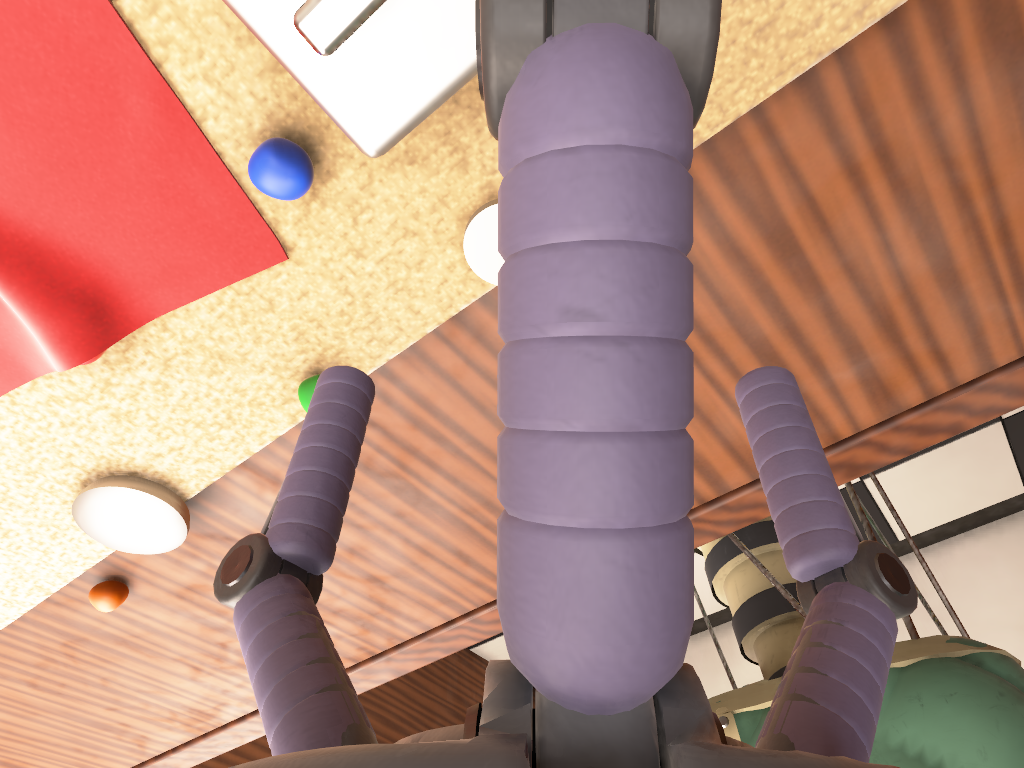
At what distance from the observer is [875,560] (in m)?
0.112

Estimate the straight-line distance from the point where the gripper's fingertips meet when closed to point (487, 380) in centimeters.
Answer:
19.7

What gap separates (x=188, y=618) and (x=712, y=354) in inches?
16.27

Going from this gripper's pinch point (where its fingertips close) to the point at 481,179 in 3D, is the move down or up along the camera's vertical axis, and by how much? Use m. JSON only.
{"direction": "up", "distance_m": 0.060}

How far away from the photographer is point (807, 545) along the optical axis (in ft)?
0.379

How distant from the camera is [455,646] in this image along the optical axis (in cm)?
48.4

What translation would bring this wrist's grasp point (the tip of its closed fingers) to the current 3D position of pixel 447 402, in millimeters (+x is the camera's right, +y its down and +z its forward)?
(-44, 30, 204)

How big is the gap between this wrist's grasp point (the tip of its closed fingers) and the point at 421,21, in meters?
0.090

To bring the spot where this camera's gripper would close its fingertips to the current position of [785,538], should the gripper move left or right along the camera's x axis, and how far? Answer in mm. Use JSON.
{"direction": "right", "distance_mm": 44}

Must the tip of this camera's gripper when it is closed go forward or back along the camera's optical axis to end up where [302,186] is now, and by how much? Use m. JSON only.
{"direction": "forward", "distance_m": 0.095}

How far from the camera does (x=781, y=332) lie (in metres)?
0.311

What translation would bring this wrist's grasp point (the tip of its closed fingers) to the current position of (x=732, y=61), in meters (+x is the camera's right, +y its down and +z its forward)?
(0.069, -0.094, 0.090)

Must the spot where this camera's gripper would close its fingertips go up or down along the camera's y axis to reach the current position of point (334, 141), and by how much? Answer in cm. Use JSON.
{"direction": "up", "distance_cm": 7.0}

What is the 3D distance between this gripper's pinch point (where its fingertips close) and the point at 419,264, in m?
0.148

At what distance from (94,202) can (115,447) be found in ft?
0.465

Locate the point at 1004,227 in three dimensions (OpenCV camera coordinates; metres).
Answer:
(0.221, -0.070, 0.278)

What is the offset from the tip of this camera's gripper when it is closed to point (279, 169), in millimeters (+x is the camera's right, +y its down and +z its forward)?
(-91, -55, 89)

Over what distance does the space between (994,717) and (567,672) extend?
0.538 m

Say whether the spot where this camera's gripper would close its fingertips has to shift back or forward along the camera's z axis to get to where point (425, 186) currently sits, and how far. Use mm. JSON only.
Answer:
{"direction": "forward", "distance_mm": 115}

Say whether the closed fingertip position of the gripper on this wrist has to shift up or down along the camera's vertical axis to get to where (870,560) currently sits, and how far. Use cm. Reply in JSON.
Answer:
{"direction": "down", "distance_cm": 5.2}
